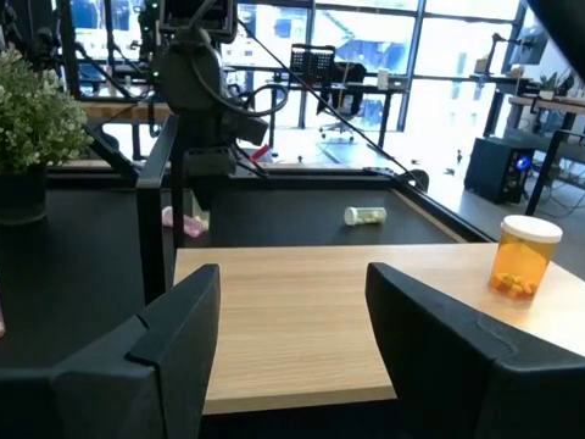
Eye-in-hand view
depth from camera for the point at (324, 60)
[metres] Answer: Roughly 3.438 metres from the viewpoint.
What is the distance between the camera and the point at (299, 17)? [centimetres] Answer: 349.3 centimetres or so.
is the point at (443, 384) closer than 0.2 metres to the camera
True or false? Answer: True.
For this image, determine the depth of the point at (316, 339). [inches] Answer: Estimated at 12.1 inches.
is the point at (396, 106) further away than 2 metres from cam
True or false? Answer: True.
